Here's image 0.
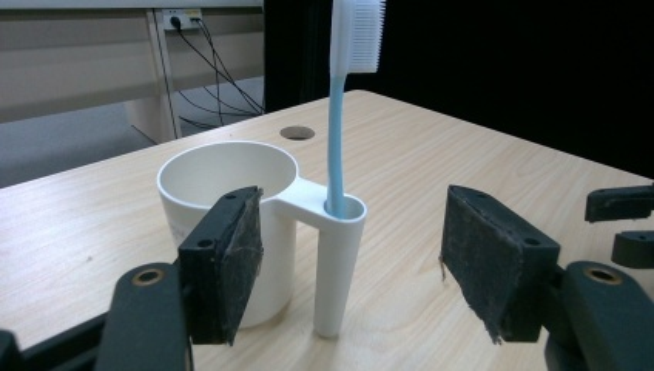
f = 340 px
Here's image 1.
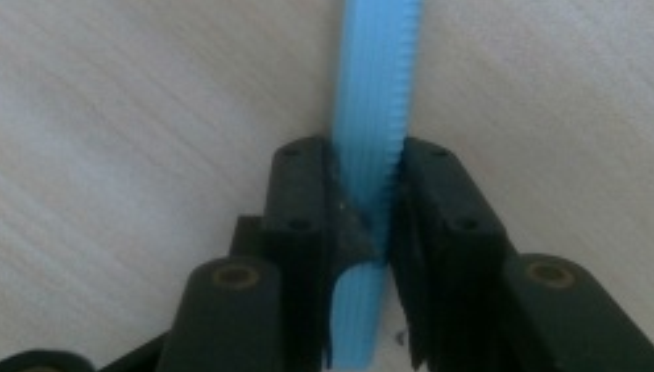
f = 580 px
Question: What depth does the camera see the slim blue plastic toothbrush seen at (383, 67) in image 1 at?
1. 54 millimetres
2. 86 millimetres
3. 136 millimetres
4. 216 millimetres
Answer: 2

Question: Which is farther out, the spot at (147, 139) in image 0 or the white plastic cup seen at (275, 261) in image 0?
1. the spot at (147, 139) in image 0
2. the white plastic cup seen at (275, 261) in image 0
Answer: 1

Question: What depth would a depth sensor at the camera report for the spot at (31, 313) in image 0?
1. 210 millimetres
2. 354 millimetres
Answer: 1

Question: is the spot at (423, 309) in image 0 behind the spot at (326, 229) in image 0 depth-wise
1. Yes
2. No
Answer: 1

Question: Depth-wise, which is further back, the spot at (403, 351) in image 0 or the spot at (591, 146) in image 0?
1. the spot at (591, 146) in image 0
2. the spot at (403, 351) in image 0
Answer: 1

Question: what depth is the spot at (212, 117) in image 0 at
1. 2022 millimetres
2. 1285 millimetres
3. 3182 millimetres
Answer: 1

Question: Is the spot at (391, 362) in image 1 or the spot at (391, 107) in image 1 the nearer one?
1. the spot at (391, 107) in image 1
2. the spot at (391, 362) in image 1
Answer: 1

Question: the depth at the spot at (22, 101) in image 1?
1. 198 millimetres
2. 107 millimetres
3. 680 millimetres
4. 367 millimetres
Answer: 2

